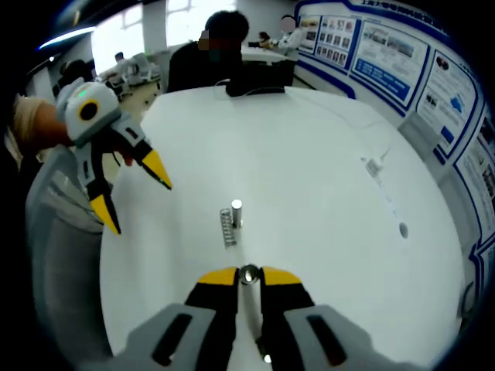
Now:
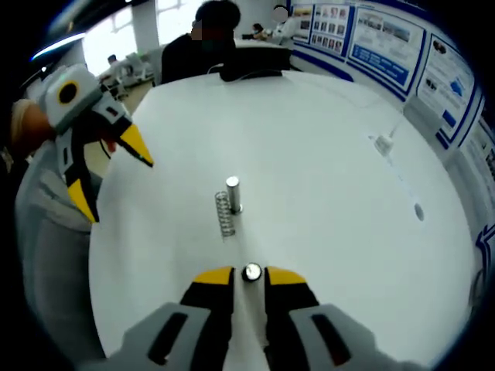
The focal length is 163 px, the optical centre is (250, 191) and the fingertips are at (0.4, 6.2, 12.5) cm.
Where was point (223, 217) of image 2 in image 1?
[227, 230]
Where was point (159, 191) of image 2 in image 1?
[171, 202]
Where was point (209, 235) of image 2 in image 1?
[213, 244]
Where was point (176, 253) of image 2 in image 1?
[184, 258]
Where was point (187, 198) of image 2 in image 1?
[195, 211]
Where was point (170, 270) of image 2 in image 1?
[178, 273]
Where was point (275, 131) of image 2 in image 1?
[275, 153]
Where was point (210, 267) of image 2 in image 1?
[215, 268]
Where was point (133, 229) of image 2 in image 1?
[145, 235]
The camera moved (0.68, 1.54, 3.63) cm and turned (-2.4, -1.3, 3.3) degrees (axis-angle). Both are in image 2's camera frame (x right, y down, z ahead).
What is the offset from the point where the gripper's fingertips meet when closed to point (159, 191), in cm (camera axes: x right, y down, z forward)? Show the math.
In image 1: (171, 202)
Lens distortion: too large to triangulate
Depth by eye ≈ 20.6 cm
Right of the camera ≈ -12.8 cm
Down from the camera ≈ 0.0 cm
From the fingertips = (right, down, depth) - fingertips = (-12.8, 0.0, 20.6) - (0.4, 6.2, 12.5) = (-13.2, -6.2, 8.1) cm
If I closed now, would that point be between the fingertips? no
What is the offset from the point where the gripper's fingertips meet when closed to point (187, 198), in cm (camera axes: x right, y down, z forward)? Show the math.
In image 1: (195, 211)
Lens distortion: too large to triangulate
Depth by eye ≈ 20.2 cm
Right of the camera ≈ -8.2 cm
Down from the camera ≈ 0.9 cm
From the fingertips = (right, down, depth) - fingertips = (-8.2, 0.9, 20.2) - (0.4, 6.2, 12.5) = (-8.6, -5.3, 7.7) cm
If I closed now, would that point be between the fingertips? no
